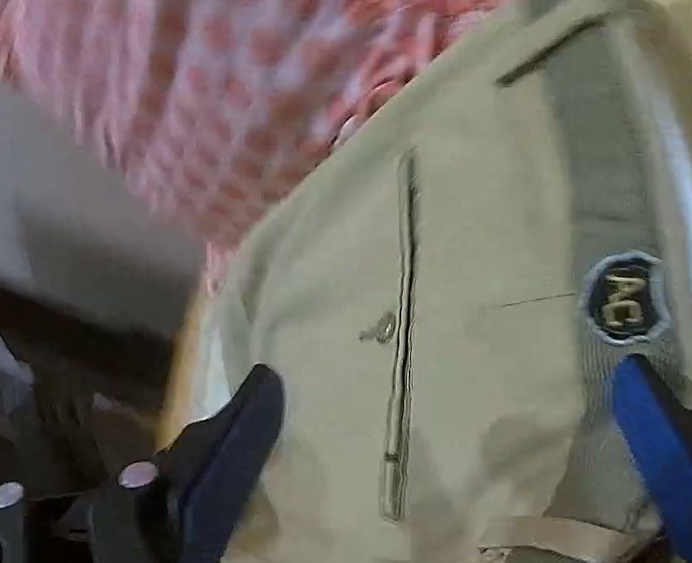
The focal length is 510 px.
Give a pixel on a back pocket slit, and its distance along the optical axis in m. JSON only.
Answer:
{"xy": [405, 323], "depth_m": 0.184}

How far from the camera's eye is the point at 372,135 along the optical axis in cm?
21.9

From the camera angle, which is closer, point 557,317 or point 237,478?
point 237,478

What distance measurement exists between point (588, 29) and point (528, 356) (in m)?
0.097

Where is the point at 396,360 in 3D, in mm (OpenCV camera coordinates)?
(18, 29, 184)

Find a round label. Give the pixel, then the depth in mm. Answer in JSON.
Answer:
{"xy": [624, 306], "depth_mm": 107}

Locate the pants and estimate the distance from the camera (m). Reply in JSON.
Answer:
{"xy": [318, 323], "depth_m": 0.246}

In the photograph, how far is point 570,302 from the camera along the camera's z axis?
12.2 centimetres

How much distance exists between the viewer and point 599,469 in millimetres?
103

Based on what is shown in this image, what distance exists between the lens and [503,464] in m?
0.132

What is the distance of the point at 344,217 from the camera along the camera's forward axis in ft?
0.785

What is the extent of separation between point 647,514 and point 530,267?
7.6 centimetres

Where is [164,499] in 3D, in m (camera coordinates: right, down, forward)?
(-0.033, 0.037, 0.078)

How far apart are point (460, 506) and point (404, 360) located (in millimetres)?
58

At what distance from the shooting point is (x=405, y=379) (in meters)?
0.179

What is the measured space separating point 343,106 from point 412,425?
0.234 meters

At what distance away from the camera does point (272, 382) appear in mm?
111

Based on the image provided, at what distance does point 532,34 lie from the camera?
141 millimetres

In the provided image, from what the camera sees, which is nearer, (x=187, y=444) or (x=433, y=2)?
(x=187, y=444)

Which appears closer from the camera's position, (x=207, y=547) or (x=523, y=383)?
(x=207, y=547)
